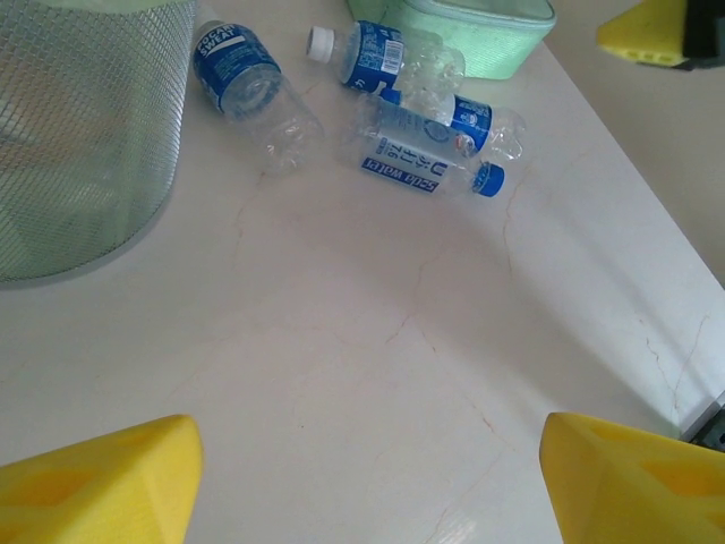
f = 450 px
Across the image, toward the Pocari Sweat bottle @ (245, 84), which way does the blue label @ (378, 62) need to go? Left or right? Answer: Left
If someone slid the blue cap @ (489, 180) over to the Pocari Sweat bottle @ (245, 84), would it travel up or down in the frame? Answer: Up
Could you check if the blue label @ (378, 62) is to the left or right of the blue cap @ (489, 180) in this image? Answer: Left
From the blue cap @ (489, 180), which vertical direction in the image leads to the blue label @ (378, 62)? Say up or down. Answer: Up
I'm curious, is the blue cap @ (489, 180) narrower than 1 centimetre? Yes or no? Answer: No
